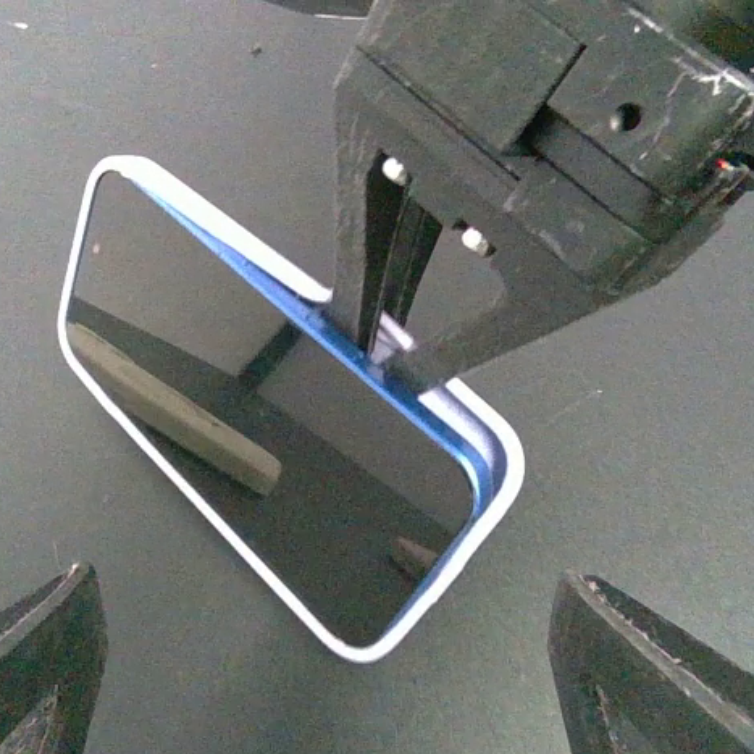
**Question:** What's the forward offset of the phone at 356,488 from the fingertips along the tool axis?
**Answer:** ~6.1 centimetres.

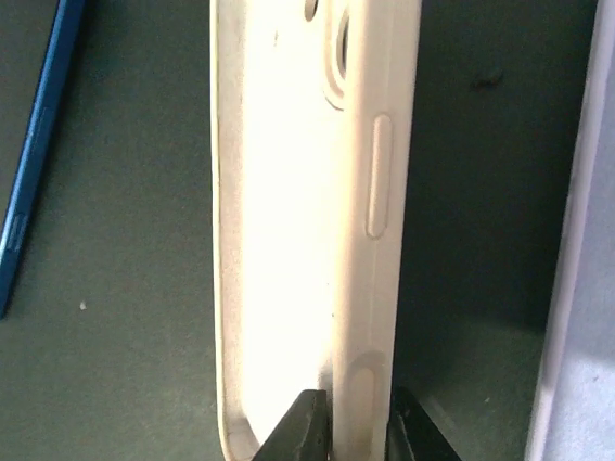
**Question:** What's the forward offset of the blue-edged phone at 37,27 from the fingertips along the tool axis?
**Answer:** ~8.2 centimetres.

